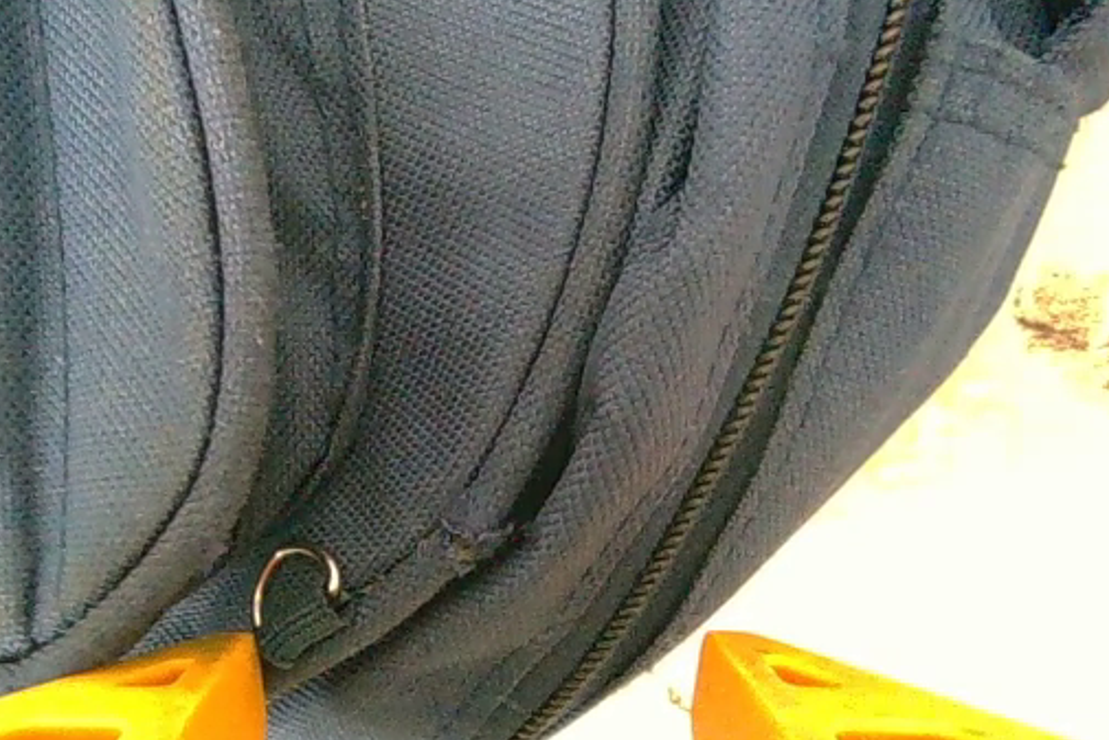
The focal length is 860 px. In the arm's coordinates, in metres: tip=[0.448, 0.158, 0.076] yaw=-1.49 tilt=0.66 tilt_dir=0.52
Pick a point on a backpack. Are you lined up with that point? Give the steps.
Backpack: pixel (503, 236)
Spot straight below the gripper: (528, 663)
Error right in the image: about 0.005 m (measured in the arm's xy plane; from this camera angle, the point appears left of the landing spot)
Error up in the image: about 0.048 m
Image right, in the arm's axes = (cos(yaw), sin(yaw)) = (cos(-1.49), sin(-1.49)) = (0.081, -0.997)
Image up, in the arm's axes = (-sin(yaw), cos(yaw)) = (0.997, 0.081)
Move = error right * image right + error up * image up = 0.005 * (0.081, -0.997) + 0.048 * (0.997, 0.081) = (0.048, -0.001) m
Goal = tip + move = (0.448, 0.158) + (0.048, -0.001) = (0.496, 0.157) m
Length of the move = sqrt(0.048^2 + (-0.001)^2) = 0.048 m
Lined up (within 0.02 m)? 0.048 >= 0.02, so no
